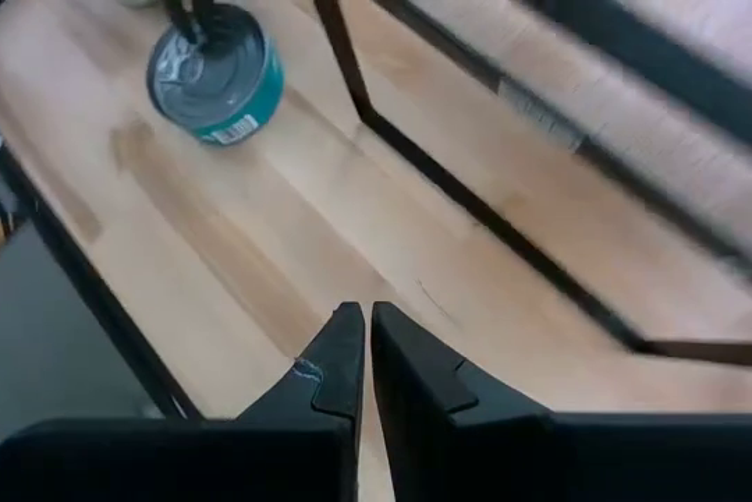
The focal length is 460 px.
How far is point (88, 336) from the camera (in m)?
0.315
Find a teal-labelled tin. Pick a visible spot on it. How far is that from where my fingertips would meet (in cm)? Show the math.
Where the fingertips would meet: at (373, 326), depth ≈ 10.9 cm
Teal-labelled tin: at (217, 75), depth ≈ 28.1 cm
Forward = object depth - fingertip depth = 28.1 - 10.9 = 17.2 cm
Right of the fingertips ≈ -8.0 cm
Down from the fingertips ≈ -12.6 cm
Total distance = √(forward² + right² + down²) = √(17.2² + (-8.0)² + (-12.6)²) = 22.8 cm
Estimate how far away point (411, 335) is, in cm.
8.5
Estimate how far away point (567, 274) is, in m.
0.242
